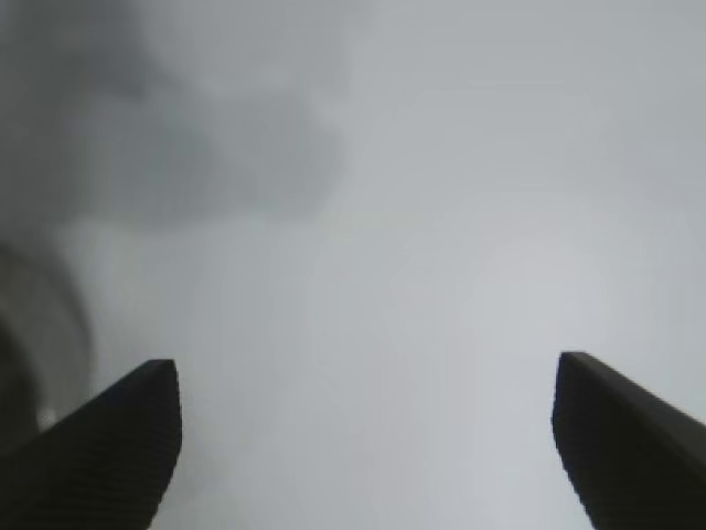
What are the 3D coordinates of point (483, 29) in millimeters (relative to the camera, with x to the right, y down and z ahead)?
(64, -113, 287)

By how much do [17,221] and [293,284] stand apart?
14.4cm

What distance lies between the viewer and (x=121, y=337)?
0.305 m

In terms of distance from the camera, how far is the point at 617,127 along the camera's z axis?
0.298 m

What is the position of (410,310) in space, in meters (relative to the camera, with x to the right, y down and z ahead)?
(0.030, 0.032, 0.311)

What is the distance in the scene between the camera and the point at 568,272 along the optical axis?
310mm

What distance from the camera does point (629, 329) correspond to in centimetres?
31.7

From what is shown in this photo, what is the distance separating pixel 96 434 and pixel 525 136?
0.260m

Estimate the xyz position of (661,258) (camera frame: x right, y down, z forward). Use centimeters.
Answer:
(16.6, 0.3, 31.0)

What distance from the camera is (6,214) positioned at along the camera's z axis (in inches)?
11.50

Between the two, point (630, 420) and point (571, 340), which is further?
point (571, 340)

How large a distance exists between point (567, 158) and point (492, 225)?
0.052m

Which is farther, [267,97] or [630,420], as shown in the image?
[267,97]

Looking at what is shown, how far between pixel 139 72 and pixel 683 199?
29.0 cm

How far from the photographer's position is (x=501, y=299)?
0.311m

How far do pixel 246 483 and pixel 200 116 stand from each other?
0.203 m

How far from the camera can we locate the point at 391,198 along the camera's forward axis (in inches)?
11.81

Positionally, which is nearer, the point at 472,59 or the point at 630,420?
the point at 630,420

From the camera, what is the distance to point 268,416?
1.038 ft

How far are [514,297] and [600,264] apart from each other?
0.162 ft

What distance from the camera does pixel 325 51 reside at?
0.286m
